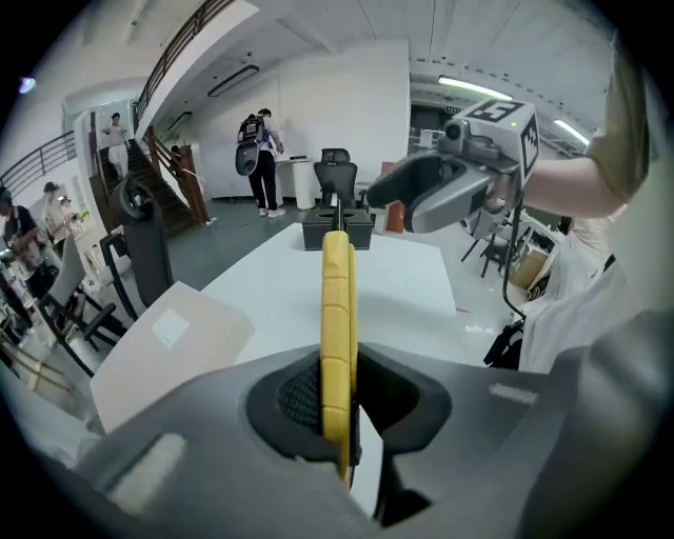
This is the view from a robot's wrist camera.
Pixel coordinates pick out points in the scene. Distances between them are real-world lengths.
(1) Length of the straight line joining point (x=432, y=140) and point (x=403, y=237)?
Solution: approx. 10.0ft
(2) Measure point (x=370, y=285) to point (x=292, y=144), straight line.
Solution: approx. 9.4ft
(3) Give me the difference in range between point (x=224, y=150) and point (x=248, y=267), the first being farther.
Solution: approx. 7.0ft
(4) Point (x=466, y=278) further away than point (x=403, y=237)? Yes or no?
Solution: no
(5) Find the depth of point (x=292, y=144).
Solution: approx. 7.2ft
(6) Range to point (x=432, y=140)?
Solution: approx. 9.7ft
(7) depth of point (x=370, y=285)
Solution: approx. 1.2ft
